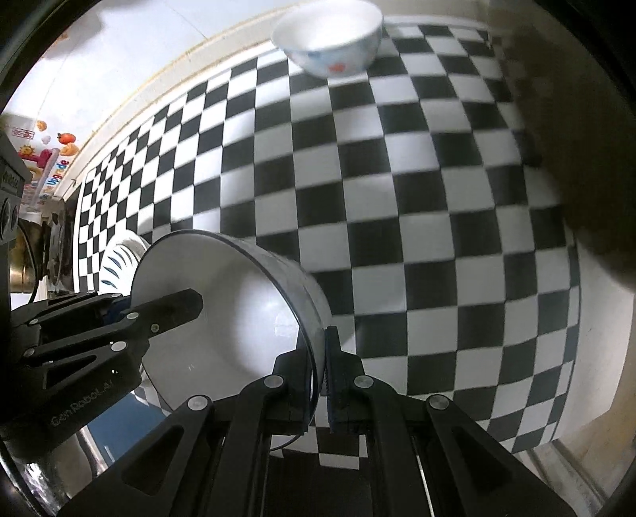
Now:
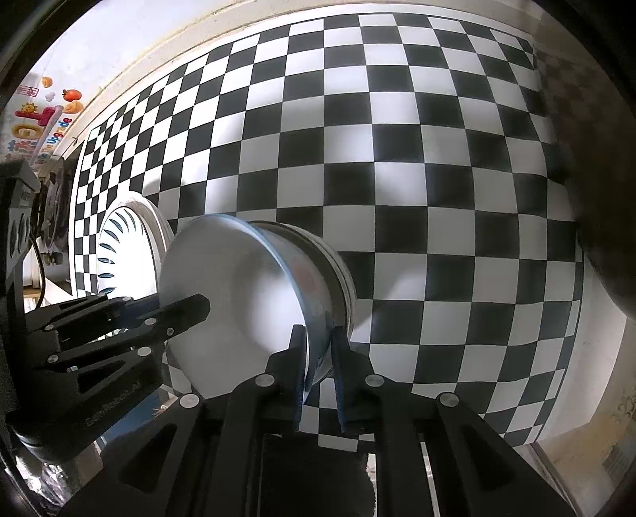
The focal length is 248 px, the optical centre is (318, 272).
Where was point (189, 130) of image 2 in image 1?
[174, 169]
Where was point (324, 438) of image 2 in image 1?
[325, 457]
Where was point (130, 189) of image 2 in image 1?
[126, 228]
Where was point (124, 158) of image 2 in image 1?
[119, 199]
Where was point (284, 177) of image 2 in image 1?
[260, 206]
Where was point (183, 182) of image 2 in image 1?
[172, 219]
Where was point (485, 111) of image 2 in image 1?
[449, 110]
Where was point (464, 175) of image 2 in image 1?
[433, 179]
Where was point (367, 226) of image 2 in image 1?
[340, 244]
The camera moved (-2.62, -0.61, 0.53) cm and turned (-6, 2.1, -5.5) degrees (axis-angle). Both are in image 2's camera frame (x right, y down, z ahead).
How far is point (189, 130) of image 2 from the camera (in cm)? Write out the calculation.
Same point in image 1: (174, 169)
Lens distortion: too large to triangulate
Estimated depth ≈ 24.9 cm
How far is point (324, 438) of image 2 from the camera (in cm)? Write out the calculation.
Same point in image 1: (325, 457)
Lens distortion: too large to triangulate
Estimated depth ≈ 23.2 cm
